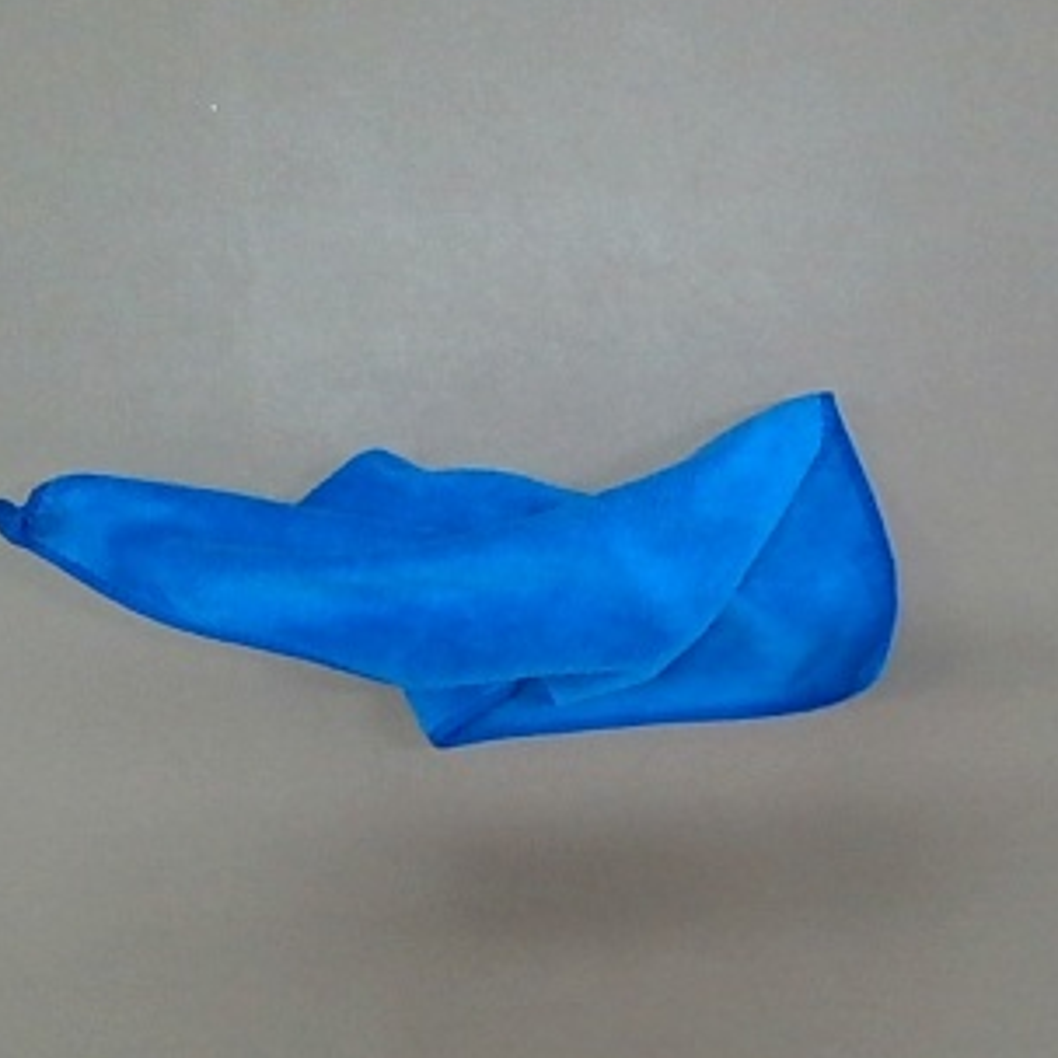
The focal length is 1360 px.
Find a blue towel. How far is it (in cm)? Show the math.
Pixel: (717, 588)
Endpoints: (164, 623), (889, 544)
Apparent span = √((889 - 164)² + (623 - 544)²) = 729 px
Actual span ≈ 28.4 cm
Distance = focal length · actual span / apparent span = 1360 · 28.4 / 729 = 53.0 cm
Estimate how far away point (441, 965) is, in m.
0.562
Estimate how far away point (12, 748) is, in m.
0.547
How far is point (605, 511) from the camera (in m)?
0.510
